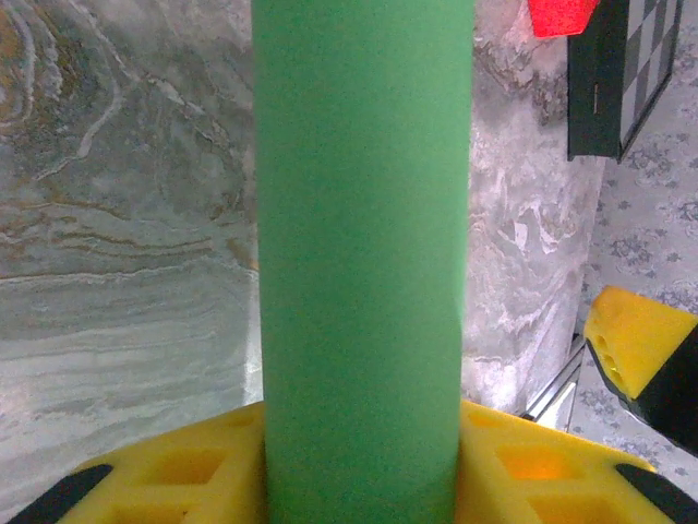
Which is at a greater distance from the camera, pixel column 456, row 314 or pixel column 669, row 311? pixel column 669, row 311
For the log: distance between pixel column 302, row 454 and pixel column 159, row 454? 24 mm
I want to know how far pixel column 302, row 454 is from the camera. 66 mm
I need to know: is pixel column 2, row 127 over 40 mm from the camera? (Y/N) Y
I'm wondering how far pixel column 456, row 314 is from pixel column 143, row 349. 103 mm
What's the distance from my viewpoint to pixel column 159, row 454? 68 mm
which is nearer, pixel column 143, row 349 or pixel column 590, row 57 pixel column 143, row 349
